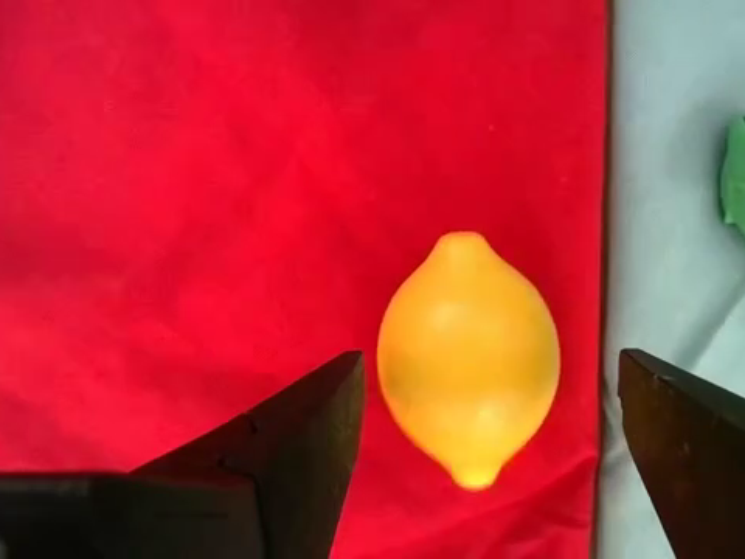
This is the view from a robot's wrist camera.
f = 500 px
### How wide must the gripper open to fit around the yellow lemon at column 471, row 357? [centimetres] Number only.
4.5

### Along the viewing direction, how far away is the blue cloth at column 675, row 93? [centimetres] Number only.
14.4

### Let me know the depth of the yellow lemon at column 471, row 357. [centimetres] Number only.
10.5

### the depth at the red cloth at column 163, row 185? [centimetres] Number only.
12.4

